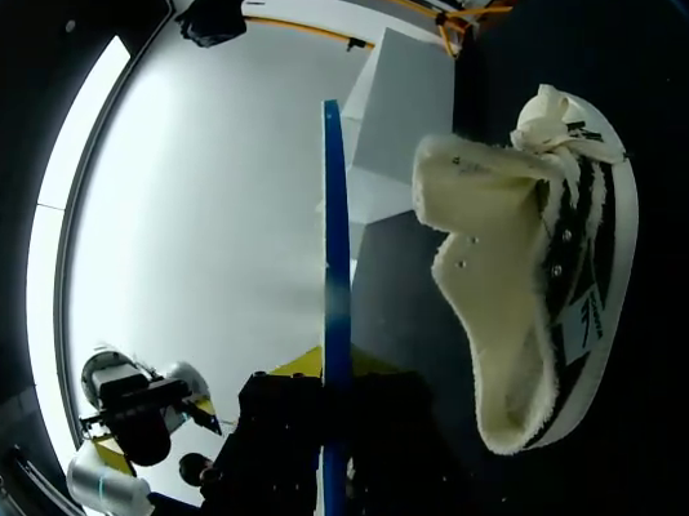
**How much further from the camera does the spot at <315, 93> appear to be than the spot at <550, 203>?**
~1.4 meters.

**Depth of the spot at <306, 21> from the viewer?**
~1.5 meters.

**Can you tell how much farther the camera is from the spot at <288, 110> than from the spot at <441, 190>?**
~1.4 meters.

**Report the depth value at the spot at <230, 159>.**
~1.4 meters.

